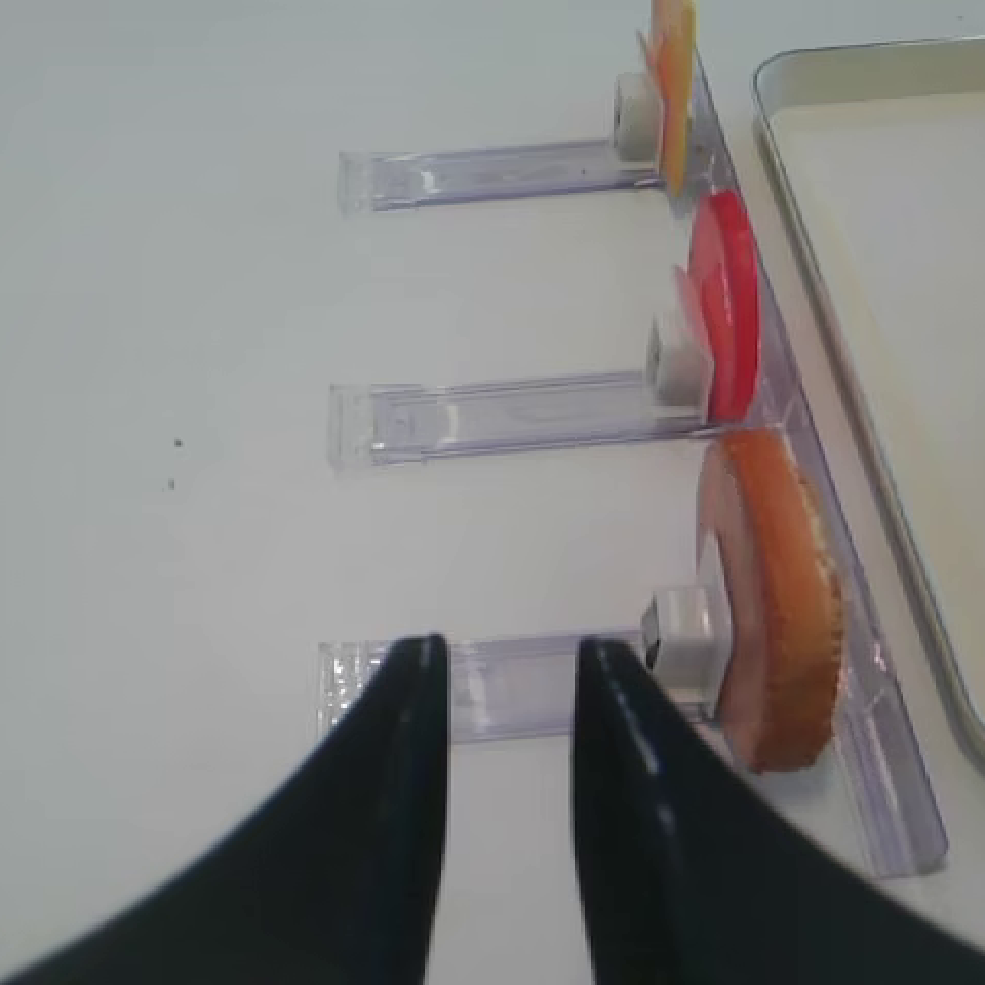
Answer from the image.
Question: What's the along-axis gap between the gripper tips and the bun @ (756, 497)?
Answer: About 5.4 inches, forward only.

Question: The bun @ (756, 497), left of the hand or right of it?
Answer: For the bun @ (756, 497), it's right.

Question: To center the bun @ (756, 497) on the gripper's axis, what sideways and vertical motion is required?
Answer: It's 2.6 inches right and 1.5 inches down in the gripper's frame.

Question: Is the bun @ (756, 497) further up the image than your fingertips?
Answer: Yes.

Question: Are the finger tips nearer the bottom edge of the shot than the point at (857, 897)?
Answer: No.

